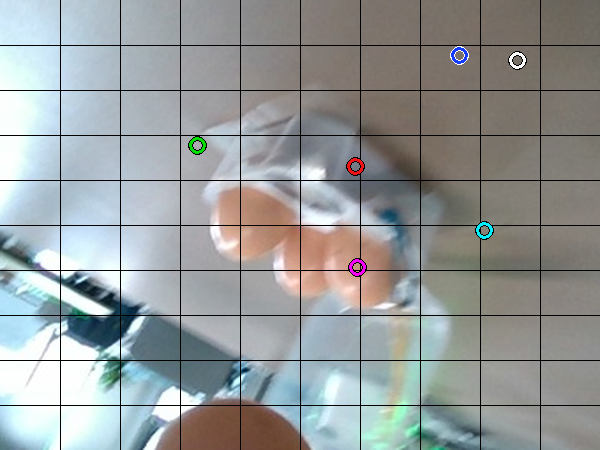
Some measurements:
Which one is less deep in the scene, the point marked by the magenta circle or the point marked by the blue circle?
That's the point marked by the blue circle.
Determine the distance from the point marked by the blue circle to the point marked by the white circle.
Estimated: 1.9 cm.
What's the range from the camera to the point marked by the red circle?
About 31.1 cm.
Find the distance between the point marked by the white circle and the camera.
Around 21.8 cm.
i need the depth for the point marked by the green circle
41.2 cm, roughly.
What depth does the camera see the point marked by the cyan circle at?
It's 33.8 cm away.
